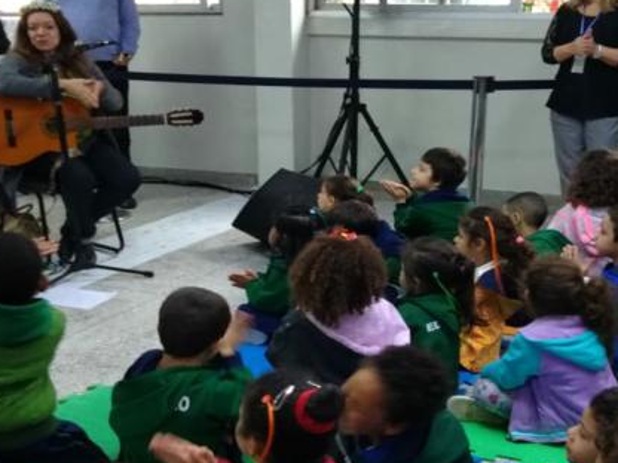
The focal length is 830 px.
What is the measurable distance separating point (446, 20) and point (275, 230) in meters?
2.58

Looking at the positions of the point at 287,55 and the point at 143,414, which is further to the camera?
the point at 287,55

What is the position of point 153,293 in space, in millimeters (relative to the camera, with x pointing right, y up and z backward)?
(-663, -266, -3583)

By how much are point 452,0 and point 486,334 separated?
3.08 m

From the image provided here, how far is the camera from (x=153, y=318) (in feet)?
10.8

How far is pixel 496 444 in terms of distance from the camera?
2290mm

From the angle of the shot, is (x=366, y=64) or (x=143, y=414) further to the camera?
(x=366, y=64)

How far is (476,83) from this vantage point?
163 inches

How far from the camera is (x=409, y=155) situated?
538cm

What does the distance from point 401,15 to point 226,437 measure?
13.2 feet

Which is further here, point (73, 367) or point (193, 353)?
point (73, 367)

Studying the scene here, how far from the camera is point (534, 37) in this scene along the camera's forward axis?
4.84 metres

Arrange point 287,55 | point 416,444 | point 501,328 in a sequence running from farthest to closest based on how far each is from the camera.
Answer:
point 287,55 > point 501,328 > point 416,444

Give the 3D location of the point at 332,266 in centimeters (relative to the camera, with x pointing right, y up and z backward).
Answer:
(6, -9, -204)

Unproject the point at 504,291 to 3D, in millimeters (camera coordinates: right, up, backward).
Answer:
(643, -198, -2690)

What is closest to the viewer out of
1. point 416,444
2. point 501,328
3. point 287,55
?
point 416,444

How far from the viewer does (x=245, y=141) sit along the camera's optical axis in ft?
18.7

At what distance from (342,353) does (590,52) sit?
2.38 m

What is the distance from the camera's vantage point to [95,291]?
361 cm

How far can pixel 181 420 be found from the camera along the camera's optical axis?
175 centimetres

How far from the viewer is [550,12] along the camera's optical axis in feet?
16.0

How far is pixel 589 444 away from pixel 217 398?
2.44 feet

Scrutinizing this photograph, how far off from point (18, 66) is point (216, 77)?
1410 mm
